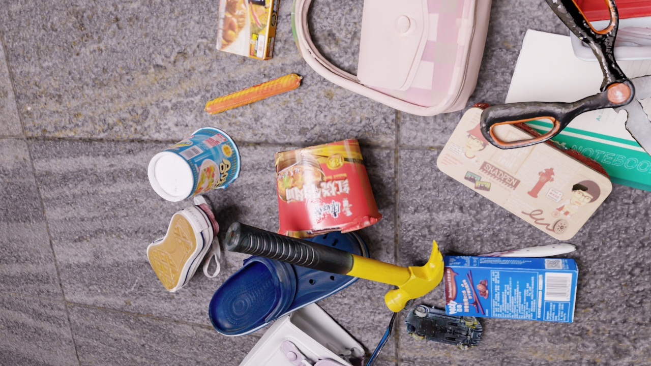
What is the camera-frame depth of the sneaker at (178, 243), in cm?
72.9
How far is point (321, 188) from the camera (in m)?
0.551
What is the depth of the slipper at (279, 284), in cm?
64.9
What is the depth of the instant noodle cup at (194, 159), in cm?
66.8
